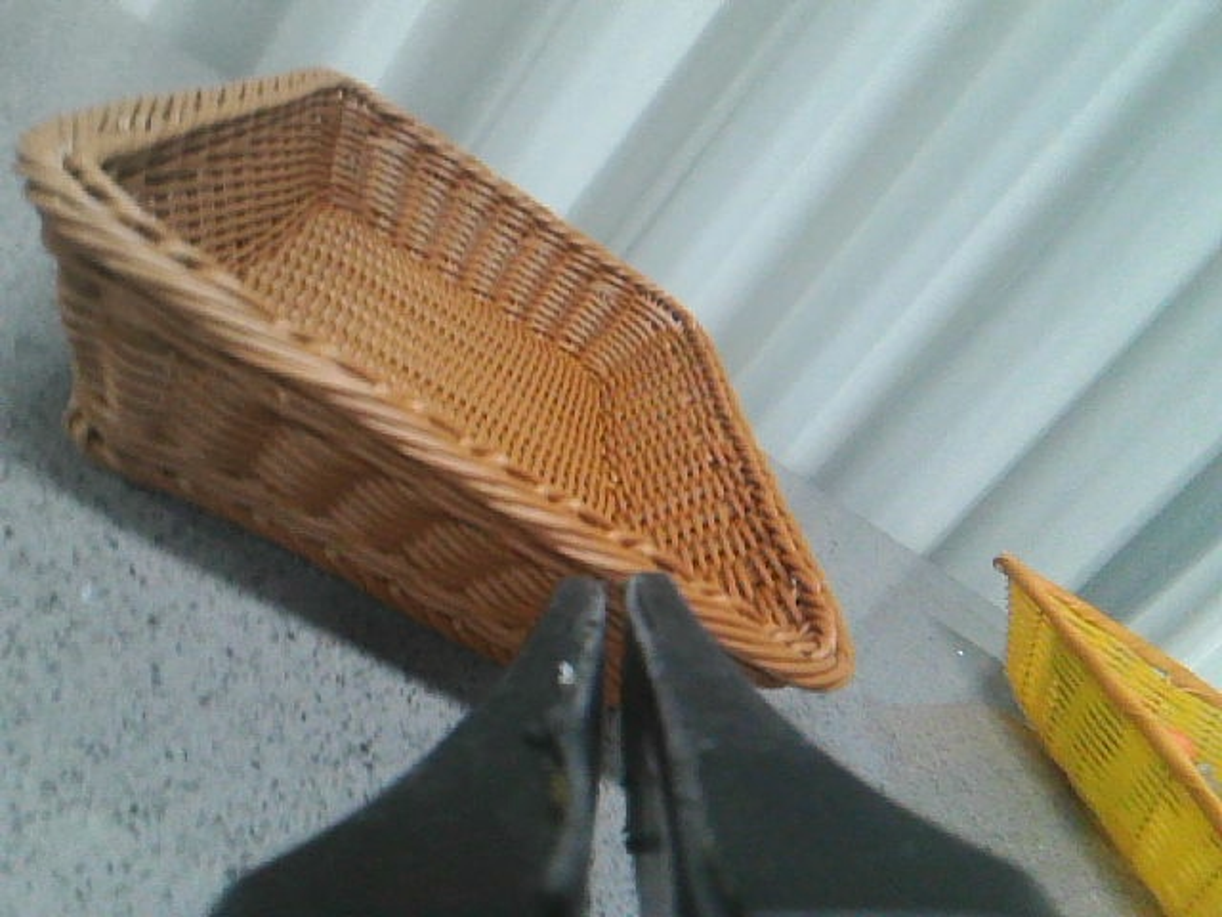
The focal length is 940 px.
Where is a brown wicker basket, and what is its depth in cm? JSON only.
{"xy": [493, 390], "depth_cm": 40.5}
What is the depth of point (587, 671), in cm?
8.6
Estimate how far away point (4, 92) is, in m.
0.370
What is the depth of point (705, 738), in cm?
7.4
